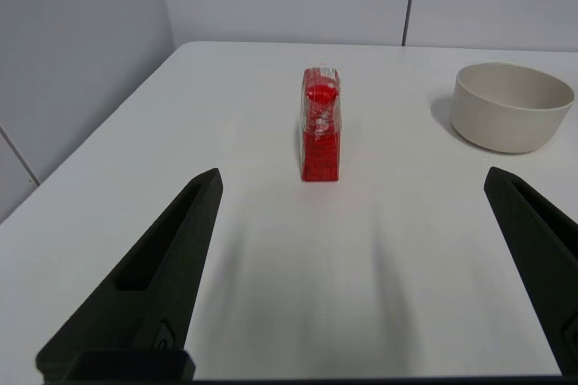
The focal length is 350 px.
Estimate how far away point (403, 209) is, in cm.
29.1
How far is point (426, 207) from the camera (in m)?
0.294
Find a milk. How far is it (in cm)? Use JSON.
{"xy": [320, 125], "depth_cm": 27.7}
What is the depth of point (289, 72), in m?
0.505
